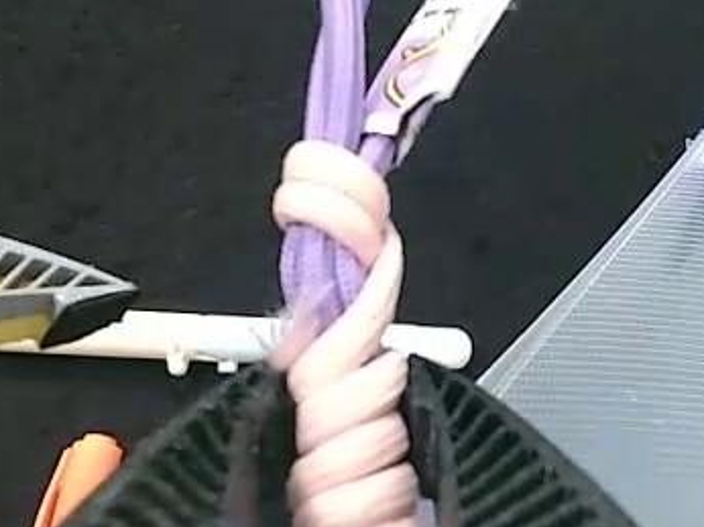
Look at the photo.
[request] How far does the pink knot at (346, 418) lie from the point of view of this shot? A rough figure will do.
[reply] Somewhere near 12 centimeters.
[request] Give me the range from the camera to the spot at (668, 180). A rough figure will do.
[reply] Depth: 28 centimeters.
[request] Estimate the camera's range to the spot at (615, 116). A rough figure will do.
[reply] That's 30 centimeters.
[request] Depth difference? the spot at (648, 365) vs. the spot at (298, 456). A rough figure will do.
[reply] 13 centimeters more distance.
[request] Need the camera-distance difference: the spot at (442, 348) minus the spot at (304, 412). A rough figure will do.
[reply] Around 13 centimeters deeper.
[request] From this vantage point, how far off is the spot at (306, 477)? A rough figure will do.
[reply] Its depth is about 12 centimeters.
[request] If you stretched a string from the spot at (442, 348) straight to the spot at (304, 412), how long would it be? A rough figure will do.
[reply] The distance is about 13 centimeters.
